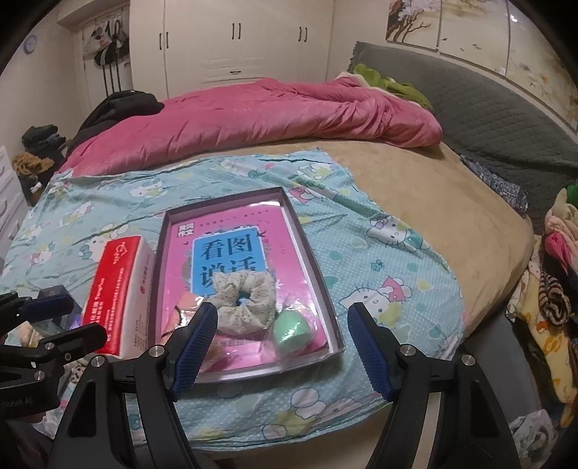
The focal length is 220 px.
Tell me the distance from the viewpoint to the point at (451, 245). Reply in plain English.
The distance between the lens and the point at (451, 245) is 391 millimetres.
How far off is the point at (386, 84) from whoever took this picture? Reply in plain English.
Judging by eye, the point at (386, 84) is 1178 millimetres from the camera.
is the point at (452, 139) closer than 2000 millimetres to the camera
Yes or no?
Yes.
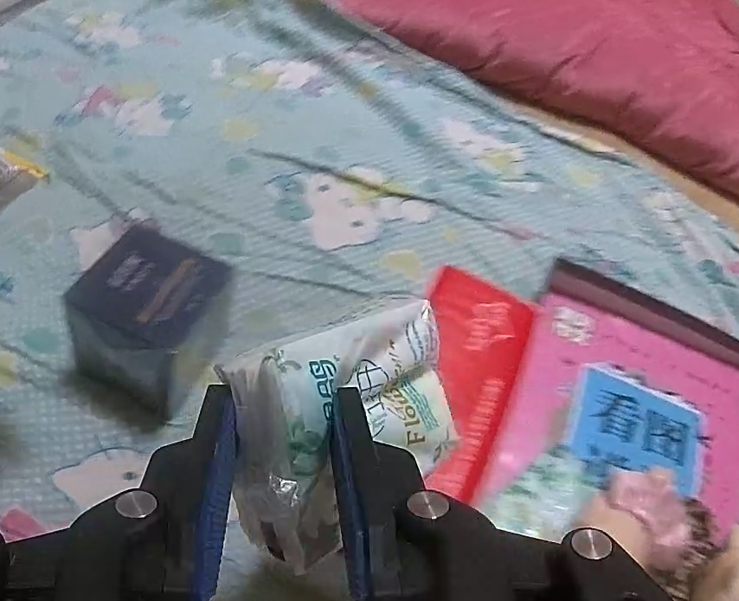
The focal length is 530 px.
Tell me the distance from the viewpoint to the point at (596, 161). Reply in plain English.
The distance between the lens and the point at (596, 161) is 526 millimetres.
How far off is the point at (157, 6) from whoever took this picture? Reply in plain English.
Judging by eye, the point at (157, 6) is 549 millimetres from the camera.
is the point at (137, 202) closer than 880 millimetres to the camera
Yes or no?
Yes.
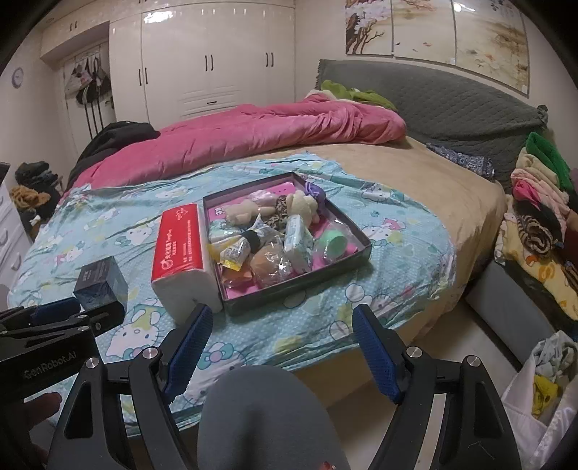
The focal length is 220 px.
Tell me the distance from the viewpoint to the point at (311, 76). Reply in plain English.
The distance between the lens and the point at (311, 76) is 2246 millimetres.
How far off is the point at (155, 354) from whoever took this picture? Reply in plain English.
Judging by eye, the point at (155, 354) is 73 millimetres from the camera.
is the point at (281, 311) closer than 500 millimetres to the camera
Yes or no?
Yes.
